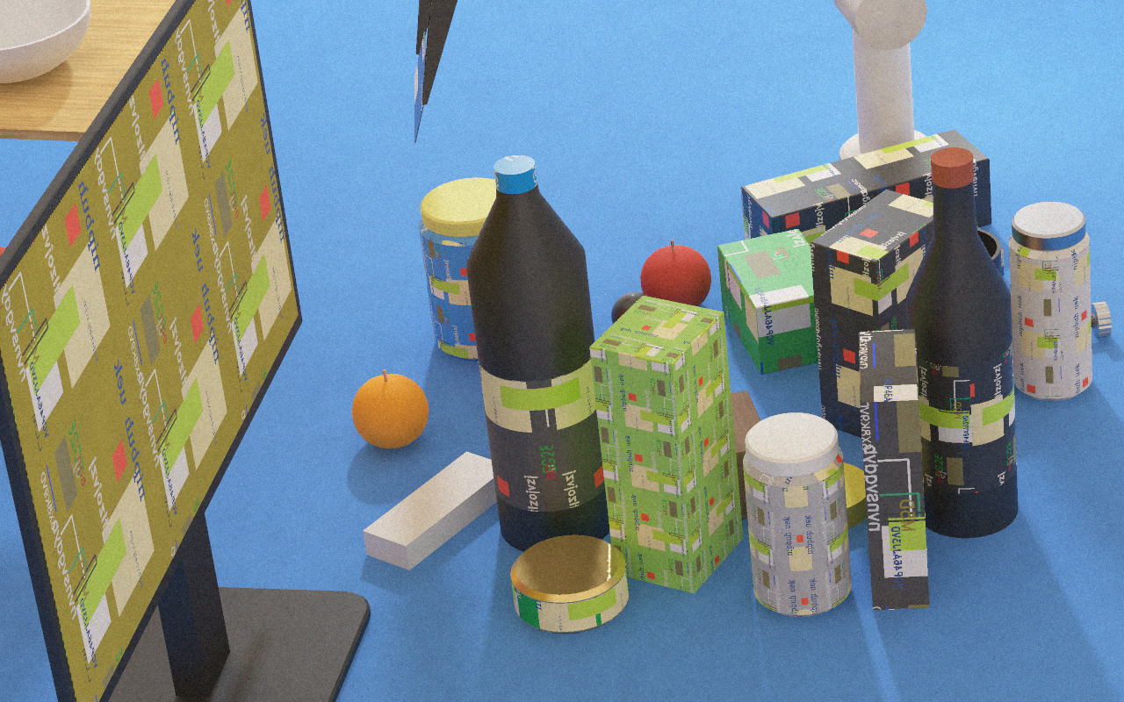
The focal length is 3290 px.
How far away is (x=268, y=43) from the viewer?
333.0 cm

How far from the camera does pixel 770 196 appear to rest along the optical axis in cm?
280.4

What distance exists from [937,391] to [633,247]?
551 millimetres

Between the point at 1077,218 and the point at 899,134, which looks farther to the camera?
the point at 899,134

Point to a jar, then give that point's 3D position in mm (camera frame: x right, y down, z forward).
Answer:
(796,514), at (167, 116, 2332)

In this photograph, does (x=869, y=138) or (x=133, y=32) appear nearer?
(x=133, y=32)

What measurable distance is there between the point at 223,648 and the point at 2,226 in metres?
0.78

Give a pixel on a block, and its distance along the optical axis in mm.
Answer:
(433, 512), 2511 mm

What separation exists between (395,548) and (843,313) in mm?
389

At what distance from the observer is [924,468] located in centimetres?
243.9

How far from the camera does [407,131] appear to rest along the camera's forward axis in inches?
123.11

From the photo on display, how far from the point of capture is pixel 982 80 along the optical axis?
3.10 meters

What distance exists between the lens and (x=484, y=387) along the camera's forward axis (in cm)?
244.1

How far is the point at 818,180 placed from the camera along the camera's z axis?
9.255 ft

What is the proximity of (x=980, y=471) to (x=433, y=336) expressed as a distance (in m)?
0.56

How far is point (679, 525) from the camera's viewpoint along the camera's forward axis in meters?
2.40

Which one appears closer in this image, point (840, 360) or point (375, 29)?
point (840, 360)

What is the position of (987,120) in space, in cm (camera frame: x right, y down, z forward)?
(39.2, -21.2, 302.7)

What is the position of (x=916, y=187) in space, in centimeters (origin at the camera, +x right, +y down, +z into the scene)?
(30.3, -14.0, 281.1)
